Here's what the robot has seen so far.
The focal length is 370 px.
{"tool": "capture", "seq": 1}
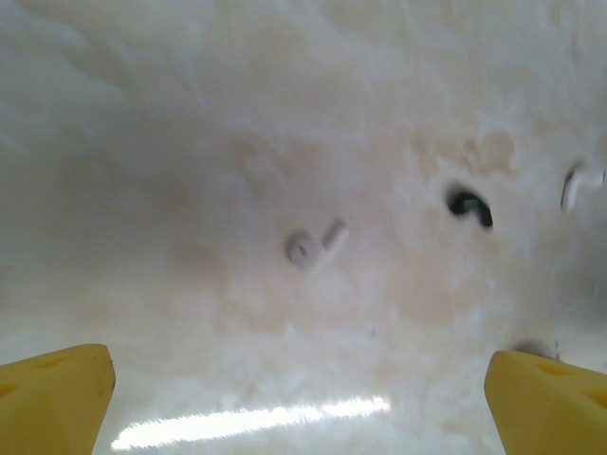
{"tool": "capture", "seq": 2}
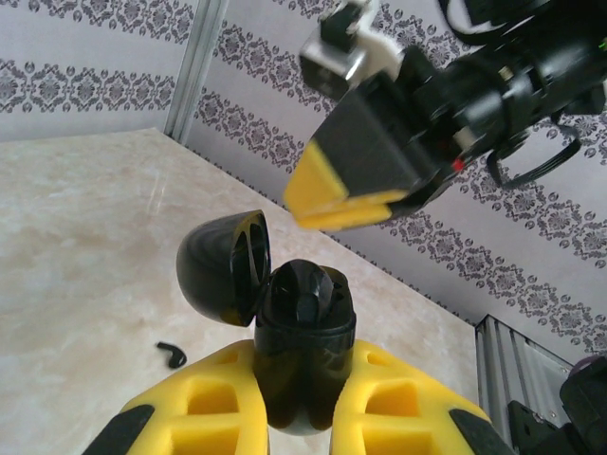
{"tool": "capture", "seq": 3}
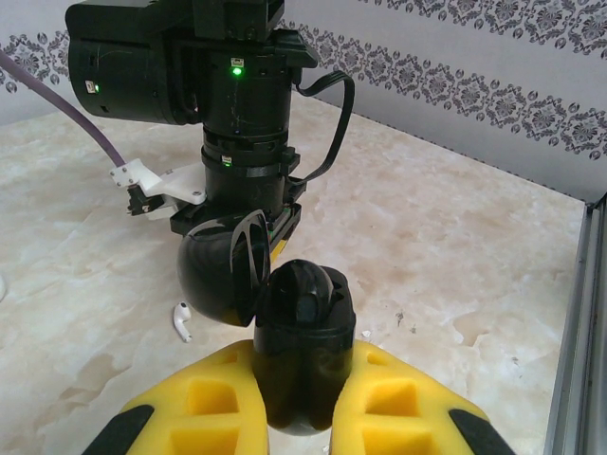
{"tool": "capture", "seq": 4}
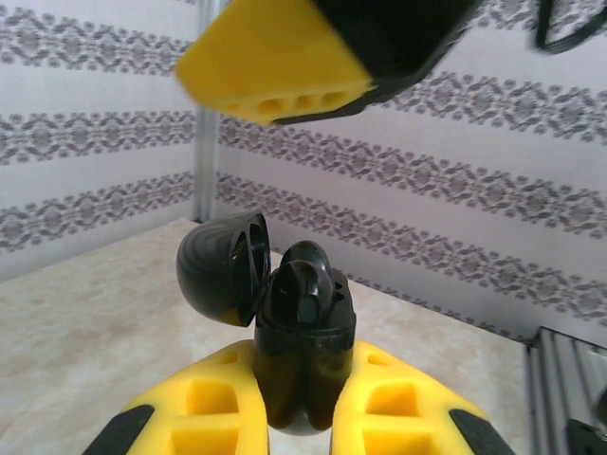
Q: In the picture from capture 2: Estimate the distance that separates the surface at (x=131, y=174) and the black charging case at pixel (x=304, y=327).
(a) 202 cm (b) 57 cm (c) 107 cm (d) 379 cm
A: b
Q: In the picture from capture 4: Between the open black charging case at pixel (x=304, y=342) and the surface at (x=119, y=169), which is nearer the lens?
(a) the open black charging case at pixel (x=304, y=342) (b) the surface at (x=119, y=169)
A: a
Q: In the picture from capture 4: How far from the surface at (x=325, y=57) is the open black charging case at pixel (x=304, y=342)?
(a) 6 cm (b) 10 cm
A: b
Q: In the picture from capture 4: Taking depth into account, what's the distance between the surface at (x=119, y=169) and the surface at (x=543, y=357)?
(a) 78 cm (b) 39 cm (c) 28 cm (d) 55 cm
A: a
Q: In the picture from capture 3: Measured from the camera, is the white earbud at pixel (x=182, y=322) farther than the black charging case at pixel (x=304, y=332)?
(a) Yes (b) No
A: a
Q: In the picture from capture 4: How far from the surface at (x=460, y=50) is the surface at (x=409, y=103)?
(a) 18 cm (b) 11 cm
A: b
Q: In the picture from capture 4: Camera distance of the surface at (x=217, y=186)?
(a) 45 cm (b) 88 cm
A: b
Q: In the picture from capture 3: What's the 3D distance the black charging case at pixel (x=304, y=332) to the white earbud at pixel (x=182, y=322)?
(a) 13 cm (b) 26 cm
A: b
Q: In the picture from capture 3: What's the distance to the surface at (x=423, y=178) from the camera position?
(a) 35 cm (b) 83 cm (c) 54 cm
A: c
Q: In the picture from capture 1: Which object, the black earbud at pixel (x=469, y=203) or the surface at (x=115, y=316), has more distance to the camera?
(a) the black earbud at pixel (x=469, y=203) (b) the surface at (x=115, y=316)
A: a
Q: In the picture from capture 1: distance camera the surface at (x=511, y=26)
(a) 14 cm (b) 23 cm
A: b
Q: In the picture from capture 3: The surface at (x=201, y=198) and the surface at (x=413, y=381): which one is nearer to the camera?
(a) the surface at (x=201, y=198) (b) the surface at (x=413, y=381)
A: b
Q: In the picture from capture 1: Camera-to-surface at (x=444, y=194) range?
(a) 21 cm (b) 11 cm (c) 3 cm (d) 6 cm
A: a
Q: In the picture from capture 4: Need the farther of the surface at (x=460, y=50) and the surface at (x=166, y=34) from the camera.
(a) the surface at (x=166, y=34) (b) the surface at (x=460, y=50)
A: a
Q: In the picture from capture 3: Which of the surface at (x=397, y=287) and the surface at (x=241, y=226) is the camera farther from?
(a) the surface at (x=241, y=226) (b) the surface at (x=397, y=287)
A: b
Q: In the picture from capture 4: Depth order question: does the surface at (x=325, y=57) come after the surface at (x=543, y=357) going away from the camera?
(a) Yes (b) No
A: b
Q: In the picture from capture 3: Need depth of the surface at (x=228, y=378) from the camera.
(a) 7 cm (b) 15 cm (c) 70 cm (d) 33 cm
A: a
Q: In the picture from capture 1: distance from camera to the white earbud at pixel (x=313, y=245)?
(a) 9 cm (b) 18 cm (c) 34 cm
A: b
